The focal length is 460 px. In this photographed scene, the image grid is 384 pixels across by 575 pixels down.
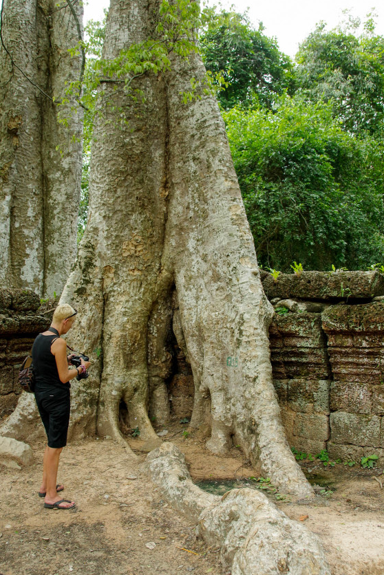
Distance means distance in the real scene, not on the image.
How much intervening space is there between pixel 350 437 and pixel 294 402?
1.73ft

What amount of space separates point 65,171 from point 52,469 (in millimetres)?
4853

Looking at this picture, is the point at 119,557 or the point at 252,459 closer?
the point at 119,557

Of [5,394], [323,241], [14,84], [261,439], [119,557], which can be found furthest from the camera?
[323,241]

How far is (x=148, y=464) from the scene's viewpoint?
3.31 m

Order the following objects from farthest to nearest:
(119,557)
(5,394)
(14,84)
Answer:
(14,84) > (5,394) > (119,557)

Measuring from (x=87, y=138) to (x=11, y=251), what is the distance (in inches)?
71.2

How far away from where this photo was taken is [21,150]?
249 inches

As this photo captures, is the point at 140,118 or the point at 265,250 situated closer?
the point at 140,118

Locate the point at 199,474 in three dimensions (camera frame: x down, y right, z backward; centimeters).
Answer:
(140, 5, -341)

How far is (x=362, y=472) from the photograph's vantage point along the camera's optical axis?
344 centimetres

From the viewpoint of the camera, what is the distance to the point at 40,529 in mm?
2483

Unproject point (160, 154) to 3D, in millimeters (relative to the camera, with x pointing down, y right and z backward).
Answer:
(-1306, -316, -4551)

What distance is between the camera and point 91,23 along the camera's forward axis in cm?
781

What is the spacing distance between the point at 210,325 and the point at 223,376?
1.48 feet

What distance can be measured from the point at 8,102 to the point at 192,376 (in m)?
4.70

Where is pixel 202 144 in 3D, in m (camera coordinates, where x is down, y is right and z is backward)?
(-1.35, 0.10, -4.38)

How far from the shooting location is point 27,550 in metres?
2.27

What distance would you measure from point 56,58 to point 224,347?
564cm

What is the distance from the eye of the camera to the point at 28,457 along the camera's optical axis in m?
3.26

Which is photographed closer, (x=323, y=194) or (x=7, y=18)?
(x=7, y=18)

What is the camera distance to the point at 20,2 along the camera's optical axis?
6961 mm

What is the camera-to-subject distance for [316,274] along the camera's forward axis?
4.13m
